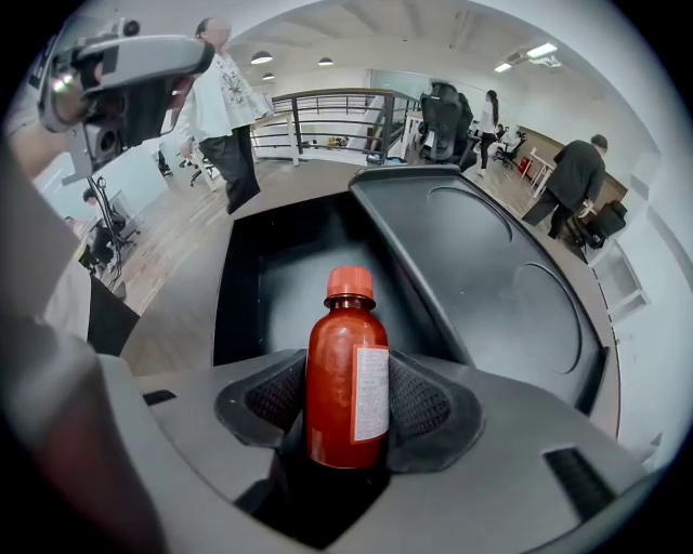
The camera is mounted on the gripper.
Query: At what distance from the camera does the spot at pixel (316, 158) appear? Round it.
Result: 226 centimetres
